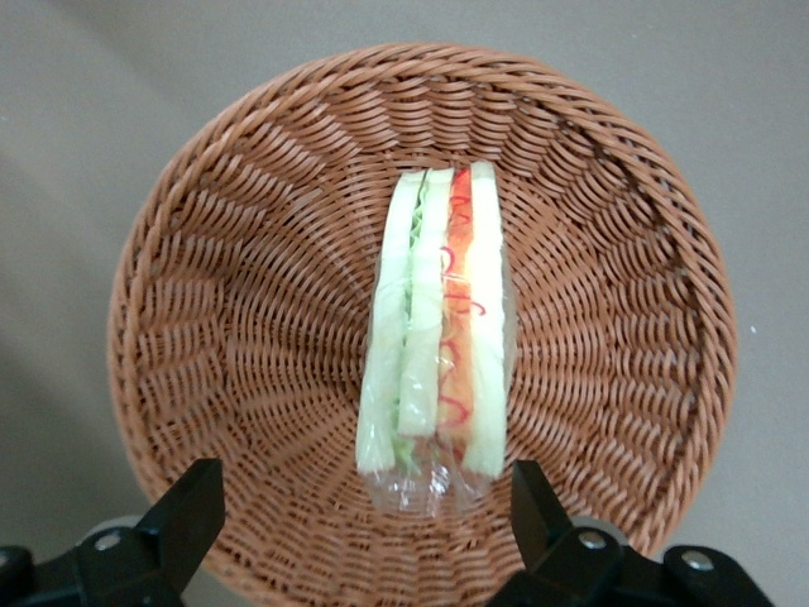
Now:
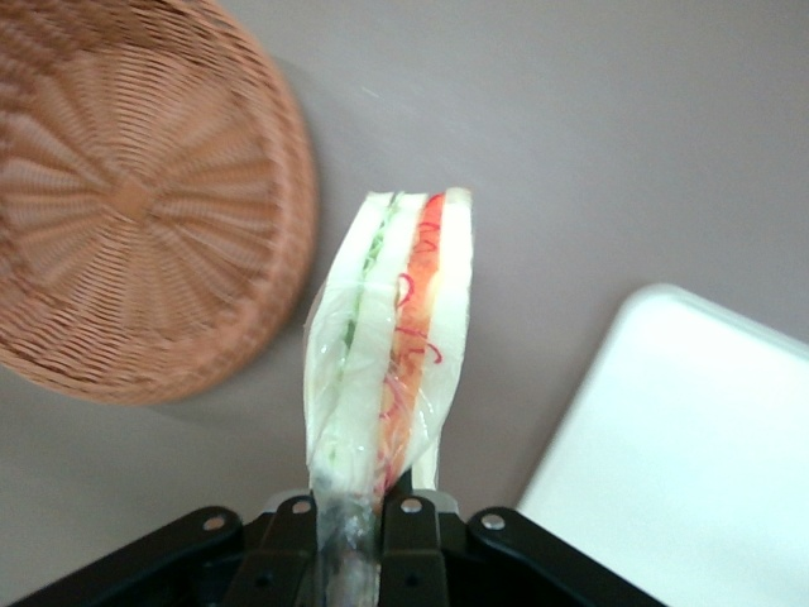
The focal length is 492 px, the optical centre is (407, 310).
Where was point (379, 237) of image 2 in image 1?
moved
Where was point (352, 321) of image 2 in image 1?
moved
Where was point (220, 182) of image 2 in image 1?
[538, 377]
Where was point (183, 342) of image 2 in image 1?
[404, 549]
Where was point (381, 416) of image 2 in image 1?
moved
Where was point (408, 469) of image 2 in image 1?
on the gripper
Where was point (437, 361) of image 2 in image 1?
moved
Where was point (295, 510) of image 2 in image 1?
on the gripper
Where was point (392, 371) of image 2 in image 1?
moved
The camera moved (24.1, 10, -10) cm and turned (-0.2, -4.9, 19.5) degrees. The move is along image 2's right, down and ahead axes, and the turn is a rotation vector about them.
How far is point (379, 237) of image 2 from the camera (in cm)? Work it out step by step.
Match in image 1: it moved, so can't triangulate
Depth: about 17.5 cm
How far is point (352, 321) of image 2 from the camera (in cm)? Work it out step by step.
Match in image 1: it moved, so can't triangulate
Depth: about 14.9 cm
